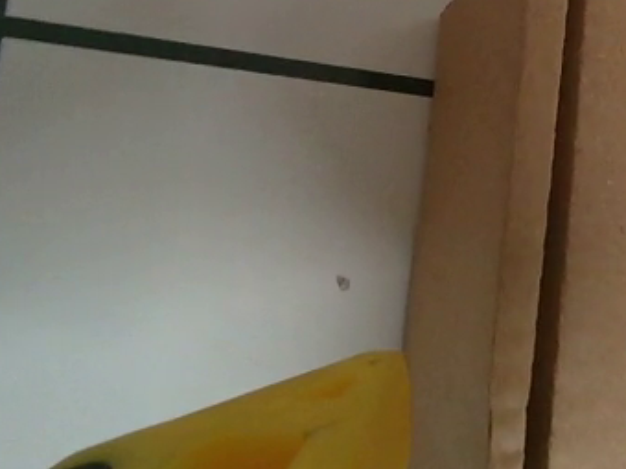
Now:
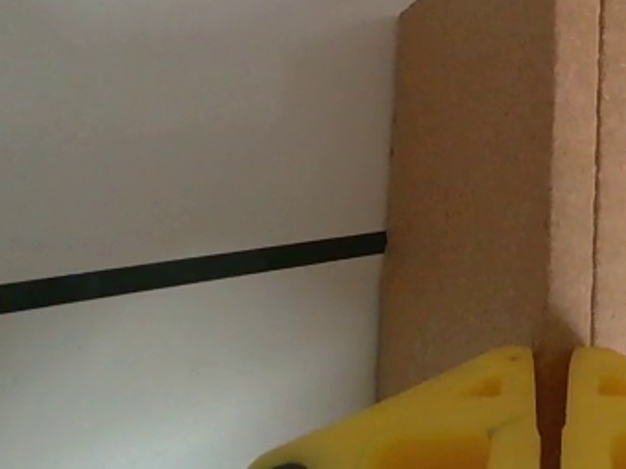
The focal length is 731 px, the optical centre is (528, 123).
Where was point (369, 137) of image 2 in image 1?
[433, 12]
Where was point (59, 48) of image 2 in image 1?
out of view
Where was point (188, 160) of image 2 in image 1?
out of view
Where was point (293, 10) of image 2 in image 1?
out of view
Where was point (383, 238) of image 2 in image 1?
[433, 93]
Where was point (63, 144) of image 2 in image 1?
out of view
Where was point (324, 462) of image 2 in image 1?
on the gripper
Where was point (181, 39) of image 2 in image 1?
out of view
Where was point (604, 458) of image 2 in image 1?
on the gripper
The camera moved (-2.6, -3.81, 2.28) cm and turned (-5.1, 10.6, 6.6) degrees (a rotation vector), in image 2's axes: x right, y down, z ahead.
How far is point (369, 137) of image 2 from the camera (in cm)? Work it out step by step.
Match in image 1: (433, 12)
Lens distortion: small
With the camera's turn undone = (433, 12) rotated by (5.1, -10.6, -6.6) degrees = (271, -42)
Parallax in y = -42 - 137 = -179 px
Pixels from centre = -42 - 123 = -165 px
Depth = (focal length * move down - pixels from centre * move ahead) / parallax = (731 * (-3.81) - (-165) * 2.28) / (-179) = (-2785.11 - (-376.2)) / (-179) = -2408.91 / (-179) = 13.5 cm
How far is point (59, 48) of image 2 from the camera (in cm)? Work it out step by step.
Match in image 1: out of view, so can't triangulate
Depth by eye: about 10.5 cm
